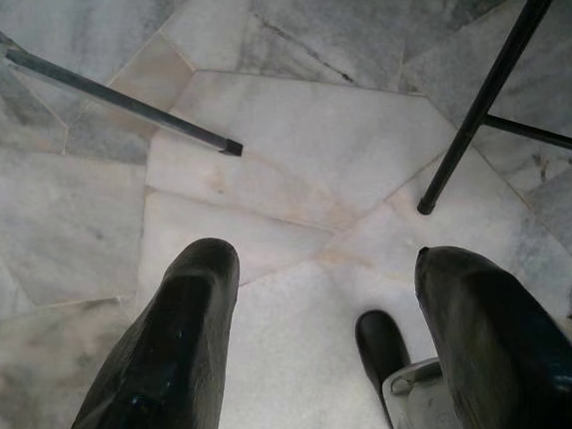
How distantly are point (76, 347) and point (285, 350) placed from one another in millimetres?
374

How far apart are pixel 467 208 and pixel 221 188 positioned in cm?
41.8

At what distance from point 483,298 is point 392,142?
2.126ft

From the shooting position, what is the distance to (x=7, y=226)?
2.541 ft

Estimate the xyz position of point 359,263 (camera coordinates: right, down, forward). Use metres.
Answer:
(0.121, 0.082, 0.664)

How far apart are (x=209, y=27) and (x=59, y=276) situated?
1.783 ft

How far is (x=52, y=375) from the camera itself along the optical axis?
714 mm

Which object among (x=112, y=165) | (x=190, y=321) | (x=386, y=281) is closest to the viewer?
(x=190, y=321)

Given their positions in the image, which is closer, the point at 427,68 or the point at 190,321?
the point at 190,321

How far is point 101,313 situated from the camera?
2.350ft

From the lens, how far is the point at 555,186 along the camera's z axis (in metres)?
0.638

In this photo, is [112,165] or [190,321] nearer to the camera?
[190,321]

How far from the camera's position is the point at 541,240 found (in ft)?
2.071

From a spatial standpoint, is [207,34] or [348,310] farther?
[207,34]

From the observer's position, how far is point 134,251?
2.377 ft

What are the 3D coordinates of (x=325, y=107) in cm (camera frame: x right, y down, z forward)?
(7.0, -18.9, 71.6)

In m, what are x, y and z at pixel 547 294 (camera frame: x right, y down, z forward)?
(0.408, 0.126, 0.621)

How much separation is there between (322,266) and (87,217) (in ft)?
1.456

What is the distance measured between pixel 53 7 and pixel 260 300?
0.740 metres

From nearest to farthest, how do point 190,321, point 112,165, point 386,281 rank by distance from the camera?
1. point 190,321
2. point 386,281
3. point 112,165

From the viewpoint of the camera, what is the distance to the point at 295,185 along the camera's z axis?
70.0cm

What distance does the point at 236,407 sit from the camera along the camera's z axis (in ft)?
2.155

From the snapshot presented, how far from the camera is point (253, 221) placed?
70.1 centimetres
